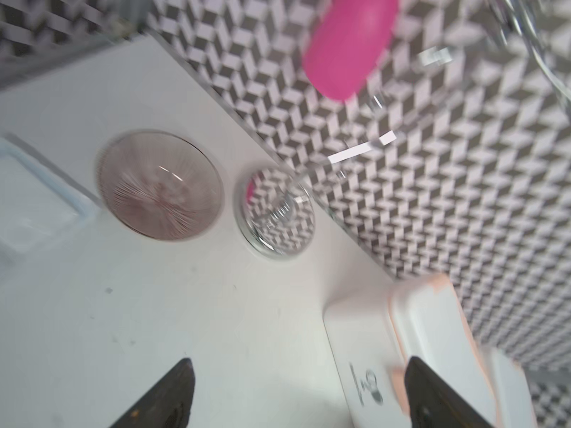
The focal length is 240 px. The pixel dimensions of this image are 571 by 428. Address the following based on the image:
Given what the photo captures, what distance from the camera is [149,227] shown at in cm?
27.1

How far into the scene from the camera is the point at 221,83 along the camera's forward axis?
420 mm

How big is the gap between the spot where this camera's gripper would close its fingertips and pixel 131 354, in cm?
23.5

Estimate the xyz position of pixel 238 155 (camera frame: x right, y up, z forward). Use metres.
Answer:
(-0.082, 0.096, 0.434)

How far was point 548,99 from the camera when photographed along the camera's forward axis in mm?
296

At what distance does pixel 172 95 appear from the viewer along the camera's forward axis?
39.6cm

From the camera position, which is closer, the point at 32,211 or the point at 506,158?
the point at 32,211

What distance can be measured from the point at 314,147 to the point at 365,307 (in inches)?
10.40

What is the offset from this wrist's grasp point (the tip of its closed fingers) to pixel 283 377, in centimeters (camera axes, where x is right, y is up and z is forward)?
(-0.4, -16.3, 23.7)

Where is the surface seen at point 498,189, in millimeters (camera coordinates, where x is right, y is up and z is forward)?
(328, 36, 374)

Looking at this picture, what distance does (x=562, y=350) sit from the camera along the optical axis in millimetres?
530

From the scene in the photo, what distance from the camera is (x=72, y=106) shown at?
0.984 feet

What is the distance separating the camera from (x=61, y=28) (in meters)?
0.317

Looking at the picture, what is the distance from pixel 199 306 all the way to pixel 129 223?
12.5 cm

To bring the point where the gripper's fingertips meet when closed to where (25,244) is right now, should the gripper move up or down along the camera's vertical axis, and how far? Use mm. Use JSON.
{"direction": "up", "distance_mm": 28}

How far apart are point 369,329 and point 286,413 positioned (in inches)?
6.13

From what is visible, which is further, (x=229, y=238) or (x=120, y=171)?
(x=229, y=238)

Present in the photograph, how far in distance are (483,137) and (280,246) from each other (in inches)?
12.77

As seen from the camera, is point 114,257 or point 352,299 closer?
point 114,257

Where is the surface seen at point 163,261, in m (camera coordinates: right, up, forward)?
(-0.150, -0.057, 0.293)

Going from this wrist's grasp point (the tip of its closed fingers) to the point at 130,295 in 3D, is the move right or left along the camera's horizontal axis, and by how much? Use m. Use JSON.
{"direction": "left", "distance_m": 0.172}

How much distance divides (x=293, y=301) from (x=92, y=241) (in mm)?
279

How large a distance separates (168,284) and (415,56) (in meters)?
0.406

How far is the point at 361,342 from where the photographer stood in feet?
1.079

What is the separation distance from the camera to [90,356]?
0.224 meters
